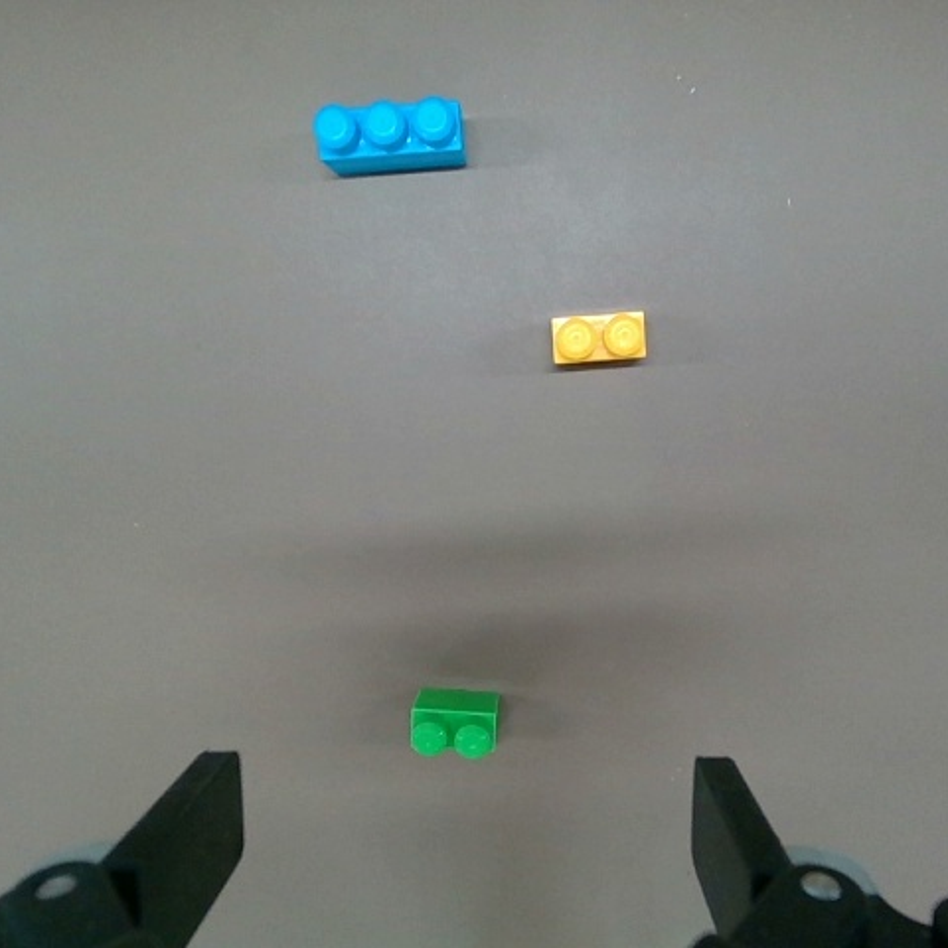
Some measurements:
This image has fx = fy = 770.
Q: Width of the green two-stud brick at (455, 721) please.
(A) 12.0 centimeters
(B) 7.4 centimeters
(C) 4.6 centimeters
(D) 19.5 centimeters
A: C
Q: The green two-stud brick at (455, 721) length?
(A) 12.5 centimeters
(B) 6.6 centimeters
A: B
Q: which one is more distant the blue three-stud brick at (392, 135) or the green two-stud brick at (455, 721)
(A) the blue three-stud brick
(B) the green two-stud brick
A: B
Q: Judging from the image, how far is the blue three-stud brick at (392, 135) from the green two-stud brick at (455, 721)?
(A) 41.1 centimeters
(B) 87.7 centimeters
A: A
